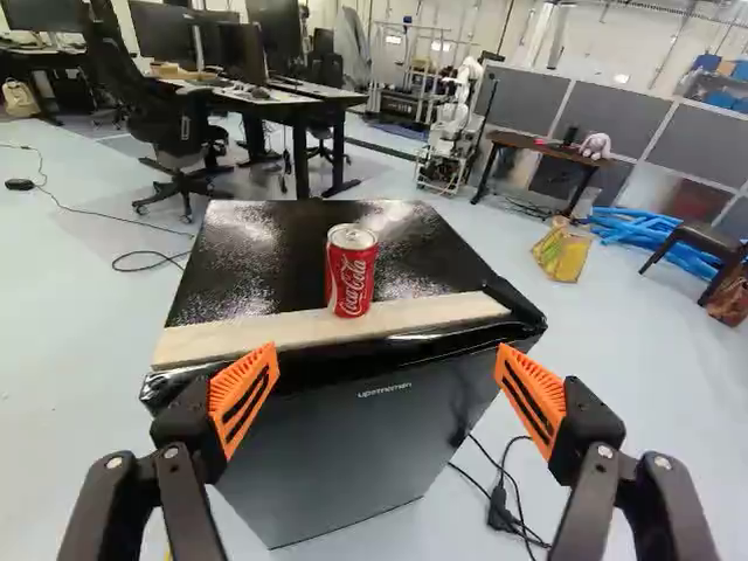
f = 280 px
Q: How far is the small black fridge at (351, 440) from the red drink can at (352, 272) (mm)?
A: 275 mm
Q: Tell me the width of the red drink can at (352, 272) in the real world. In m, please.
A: 0.054 m
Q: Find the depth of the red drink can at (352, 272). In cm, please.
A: 30.9 cm
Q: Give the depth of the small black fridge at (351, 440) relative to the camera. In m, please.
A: 0.426 m
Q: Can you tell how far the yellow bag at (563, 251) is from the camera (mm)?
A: 1913 mm
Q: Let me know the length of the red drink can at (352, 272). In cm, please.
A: 11.2 cm
